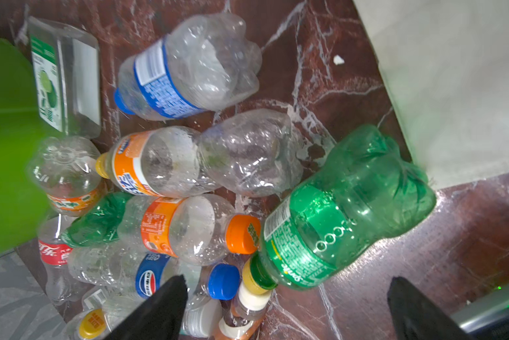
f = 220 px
How far is it from the white sheet seen at (489, 63) over to the green bottle seen at (339, 213)? Reply in plain English. Going straight from the white sheet seen at (489, 63) to the green bottle seen at (339, 213) covers 11.1cm.
How far does the camera sit from the green bottle seen at (339, 213)? Reply in plain English. The green bottle seen at (339, 213) lies at roughly 12.4cm from the camera.
Check the length of the green bottle seen at (339, 213). Reply in plain English. Lengthwise, the green bottle seen at (339, 213) comes in at around 11.0cm.
